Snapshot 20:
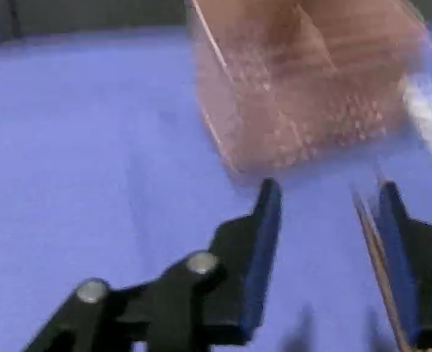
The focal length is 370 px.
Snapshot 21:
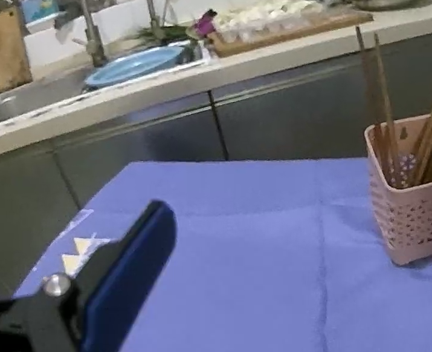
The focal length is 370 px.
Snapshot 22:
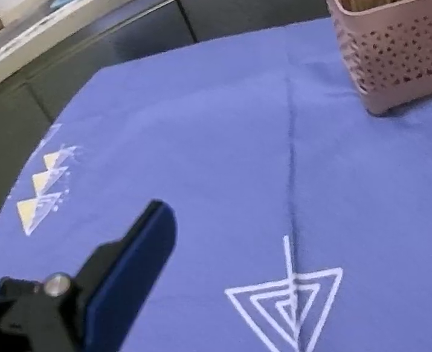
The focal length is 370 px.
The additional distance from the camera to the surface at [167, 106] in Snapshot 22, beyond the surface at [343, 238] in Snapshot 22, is 19.8cm.
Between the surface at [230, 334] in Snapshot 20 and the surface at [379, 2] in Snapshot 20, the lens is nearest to the surface at [230, 334] in Snapshot 20.
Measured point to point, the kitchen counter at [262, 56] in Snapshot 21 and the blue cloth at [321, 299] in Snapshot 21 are 53.1cm apart.
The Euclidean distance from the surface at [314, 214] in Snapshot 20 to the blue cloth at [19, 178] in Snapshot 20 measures 23.3cm.
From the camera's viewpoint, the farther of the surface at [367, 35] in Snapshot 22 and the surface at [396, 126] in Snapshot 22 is the surface at [396, 126] in Snapshot 22.
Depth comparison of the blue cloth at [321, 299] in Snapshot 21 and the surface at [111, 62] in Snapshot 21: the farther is the surface at [111, 62] in Snapshot 21.
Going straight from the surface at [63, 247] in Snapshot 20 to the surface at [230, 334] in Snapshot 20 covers 20.2cm.
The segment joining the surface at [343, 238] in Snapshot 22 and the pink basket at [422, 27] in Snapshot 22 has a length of 16.6cm.
